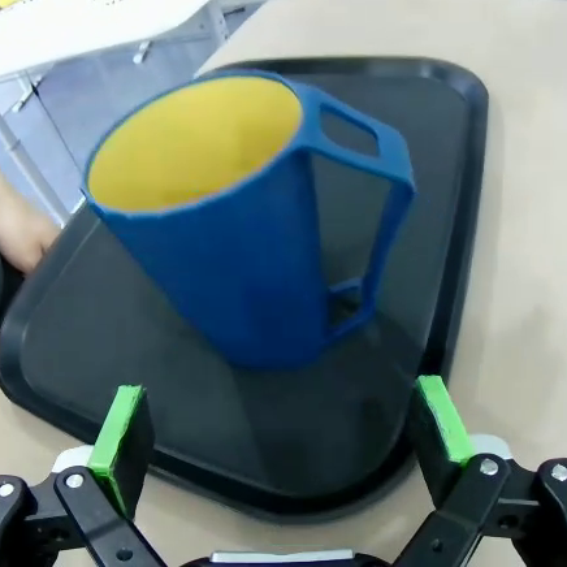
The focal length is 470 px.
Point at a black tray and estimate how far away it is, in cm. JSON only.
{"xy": [454, 190], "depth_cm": 26.4}
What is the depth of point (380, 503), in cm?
17.2
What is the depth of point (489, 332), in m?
0.207
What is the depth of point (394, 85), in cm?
34.8
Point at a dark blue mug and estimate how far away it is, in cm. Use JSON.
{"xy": [255, 221], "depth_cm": 13.4}
